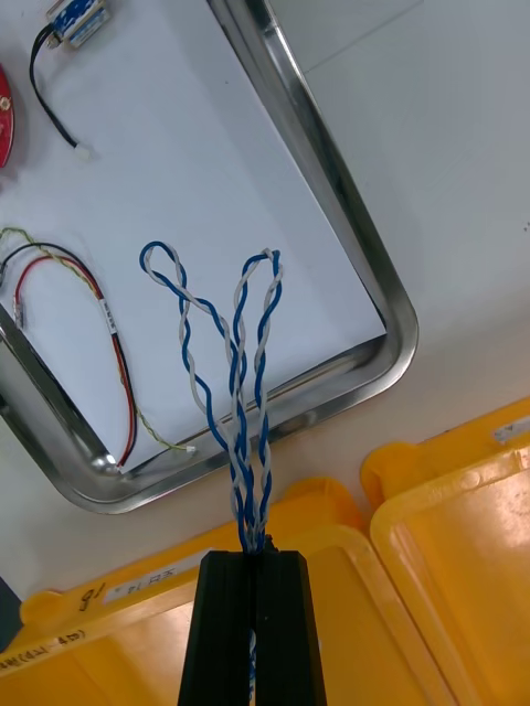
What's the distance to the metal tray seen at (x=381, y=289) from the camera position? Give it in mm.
249 mm
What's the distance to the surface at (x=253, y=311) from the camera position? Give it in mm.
281 mm
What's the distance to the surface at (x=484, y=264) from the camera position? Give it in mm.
272 mm
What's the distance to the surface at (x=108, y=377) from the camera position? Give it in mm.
299 mm
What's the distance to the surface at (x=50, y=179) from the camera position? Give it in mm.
264 mm
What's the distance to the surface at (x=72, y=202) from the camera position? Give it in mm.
267 mm
